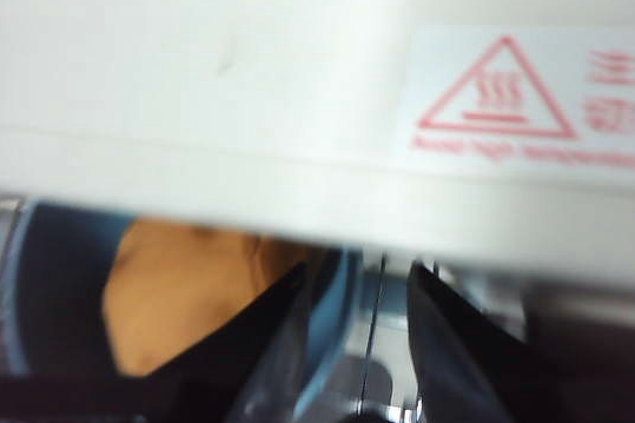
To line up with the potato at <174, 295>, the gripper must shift left.
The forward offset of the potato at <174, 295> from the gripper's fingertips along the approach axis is 0.019 metres.
